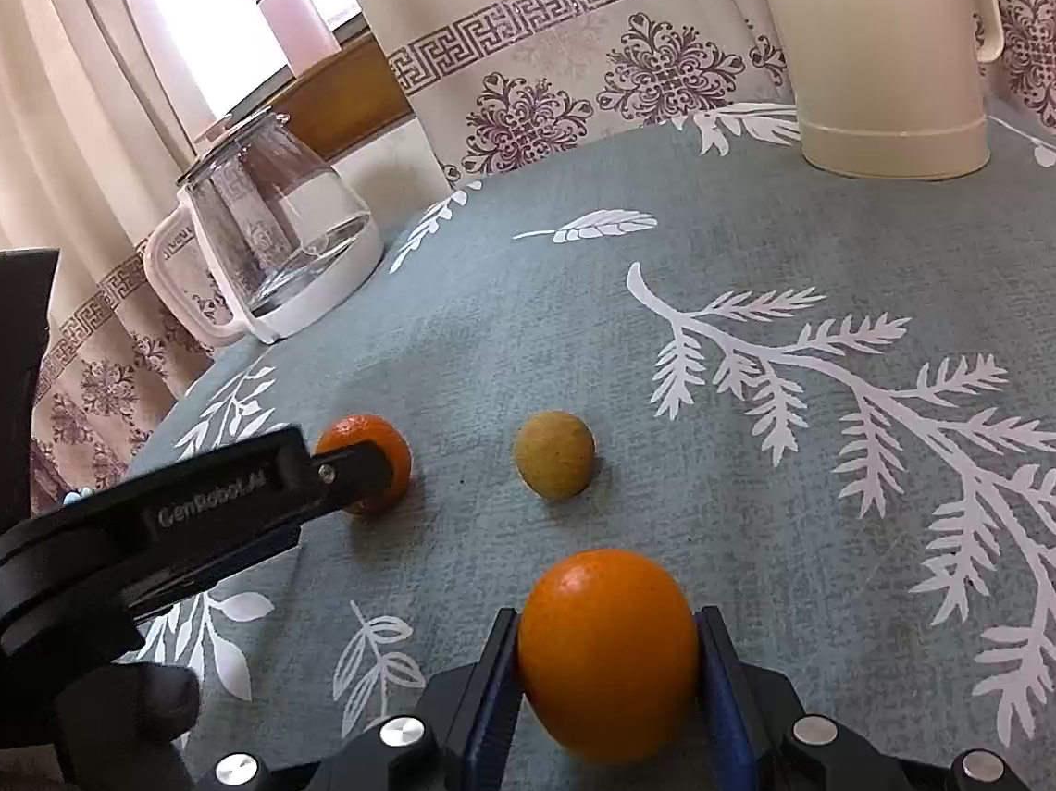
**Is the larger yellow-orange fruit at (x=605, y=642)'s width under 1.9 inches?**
yes

